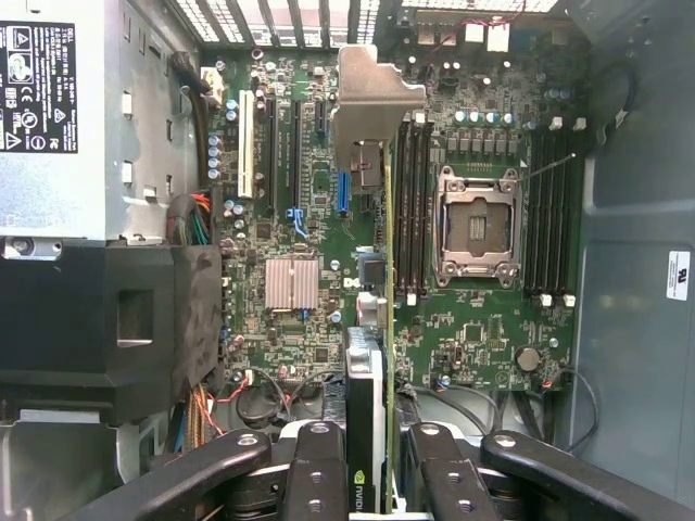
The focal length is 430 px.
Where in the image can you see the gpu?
[367, 380]

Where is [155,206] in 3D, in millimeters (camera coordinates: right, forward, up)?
(-126, 280, 39)

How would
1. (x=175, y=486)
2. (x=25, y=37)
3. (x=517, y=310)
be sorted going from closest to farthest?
(x=175, y=486) → (x=25, y=37) → (x=517, y=310)

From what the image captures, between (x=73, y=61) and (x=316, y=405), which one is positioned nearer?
(x=73, y=61)

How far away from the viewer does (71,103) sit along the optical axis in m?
0.214

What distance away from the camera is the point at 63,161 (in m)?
0.216

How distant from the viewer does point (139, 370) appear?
239mm

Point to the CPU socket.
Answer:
(476,228)

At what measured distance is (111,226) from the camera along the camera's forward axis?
22.5 cm

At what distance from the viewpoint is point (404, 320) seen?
1.220 ft

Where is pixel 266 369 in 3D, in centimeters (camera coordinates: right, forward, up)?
(-7.0, 37.2, -9.1)

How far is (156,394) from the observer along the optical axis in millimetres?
251

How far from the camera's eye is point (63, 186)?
21.6 centimetres

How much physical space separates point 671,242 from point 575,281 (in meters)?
0.103

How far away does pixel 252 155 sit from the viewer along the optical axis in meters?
0.355

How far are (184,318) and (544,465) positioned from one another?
0.230m

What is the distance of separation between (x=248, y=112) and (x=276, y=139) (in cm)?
3.1

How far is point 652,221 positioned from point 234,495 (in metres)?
0.314

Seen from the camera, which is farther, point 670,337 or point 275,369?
point 275,369
